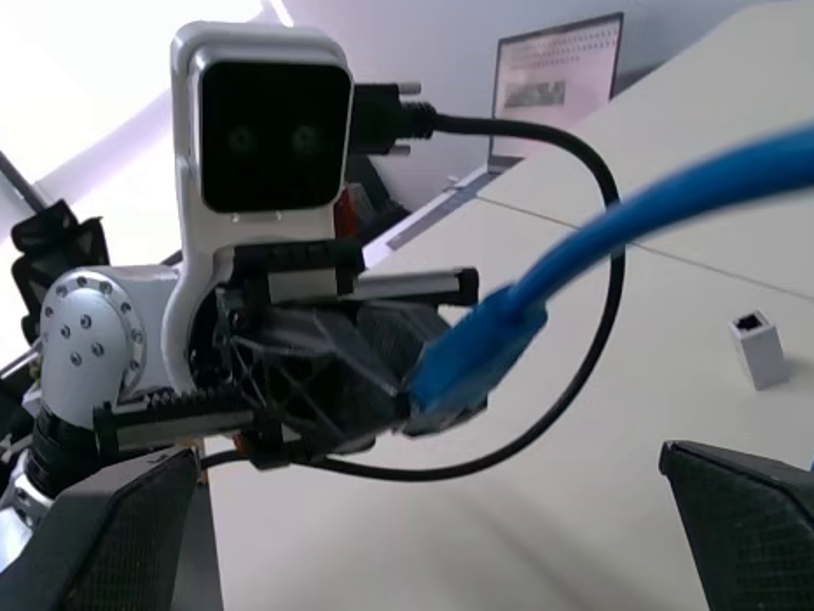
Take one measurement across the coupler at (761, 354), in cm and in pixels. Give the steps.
Real size ≈ 3.8 cm
Opposite edges: (748, 314), (771, 385)
Size in pixels = √((771 − 748)² + (385 − 314)²) = 75 px
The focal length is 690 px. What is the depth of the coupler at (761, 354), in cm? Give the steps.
Distance from the camera = focal length × real size ÷ size in pixels = 690 × 3.8 ÷ 75 = 35.0 cm
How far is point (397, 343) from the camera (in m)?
0.17
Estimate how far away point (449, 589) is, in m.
0.35
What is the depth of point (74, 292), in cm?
28.0
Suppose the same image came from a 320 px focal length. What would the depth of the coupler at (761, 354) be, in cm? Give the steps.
Distance from the camera = focal length × real size ÷ size in pixels = 320 × 3.8 ÷ 75 = 16.2 cm
